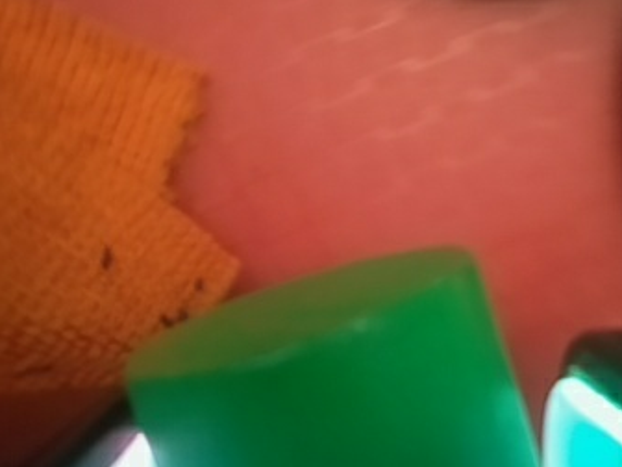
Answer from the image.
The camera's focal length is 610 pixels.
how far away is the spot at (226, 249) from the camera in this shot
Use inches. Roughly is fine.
approx. 4 in
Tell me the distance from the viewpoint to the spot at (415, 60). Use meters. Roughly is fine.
approx. 0.10 m
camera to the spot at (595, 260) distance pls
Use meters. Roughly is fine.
approx. 0.10 m
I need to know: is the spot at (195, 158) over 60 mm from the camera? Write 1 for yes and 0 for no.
1
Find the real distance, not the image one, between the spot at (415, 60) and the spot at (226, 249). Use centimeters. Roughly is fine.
approx. 4 cm
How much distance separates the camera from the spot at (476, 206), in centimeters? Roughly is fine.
approx. 10 cm
